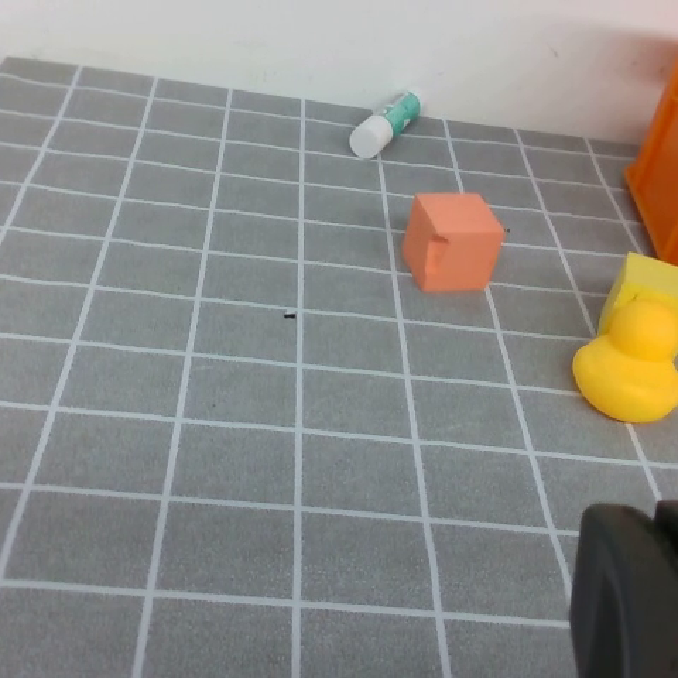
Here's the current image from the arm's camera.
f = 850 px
0.92 in of clearance, enough for the orange cube near (452,239)? True or false?

false

what is distance of the yellow rubber duck near (625,373) to the camera

about 15.0 in

Estimate how far from the lens the orange cube near (452,239) is.

about 16.7 in

